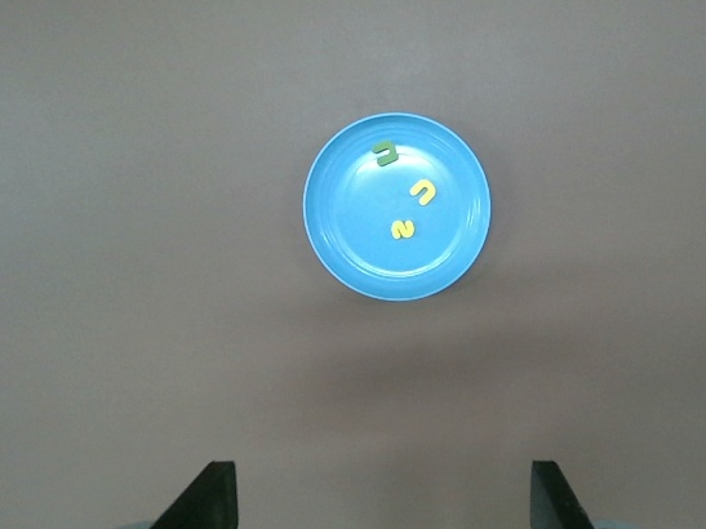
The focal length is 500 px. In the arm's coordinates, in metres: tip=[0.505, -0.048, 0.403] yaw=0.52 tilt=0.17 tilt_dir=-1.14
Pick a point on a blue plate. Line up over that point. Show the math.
Blue plate: pixel (396, 244)
Going straight down, the gripper lands at: (412, 248)
Gap right in the picture ≈ -0.018 m
Gap up in the picture ≈ 0.005 m
Picture right, in the arm's axes = (cos(yaw), sin(yaw)) = (cos(0.52), sin(0.52)) = (0.868, 0.497)
Picture up, in the arm's axes = (-sin(yaw), cos(yaw)) = (-0.497, 0.868)
Move = gap right × picture right + gap up × picture up = -0.018 × (0.868, 0.497) + 0.005 × (-0.497, 0.868) = (-0.018, -0.005) m
Goal = tip + move = (0.505, -0.048) + (-0.018, -0.005) = (0.487, -0.053) m
Length of the move = √((-0.018)² + (-0.005)²) = 0.019 m
Lined up to begin with (within 0.02 m)? 0.019 < 0.02, so yes
